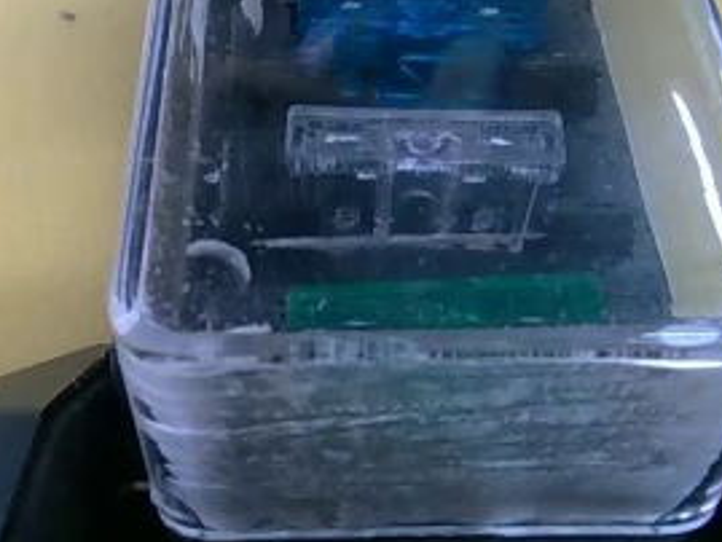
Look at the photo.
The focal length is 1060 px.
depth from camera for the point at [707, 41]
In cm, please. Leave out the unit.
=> 8
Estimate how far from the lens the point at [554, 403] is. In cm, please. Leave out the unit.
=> 6
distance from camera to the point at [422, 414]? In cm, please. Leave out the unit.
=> 6
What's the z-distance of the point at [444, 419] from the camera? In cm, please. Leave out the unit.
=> 6
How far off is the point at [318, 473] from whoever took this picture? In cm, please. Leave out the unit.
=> 7
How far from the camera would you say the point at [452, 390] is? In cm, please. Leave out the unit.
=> 6
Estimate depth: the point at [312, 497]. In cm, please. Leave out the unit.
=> 7
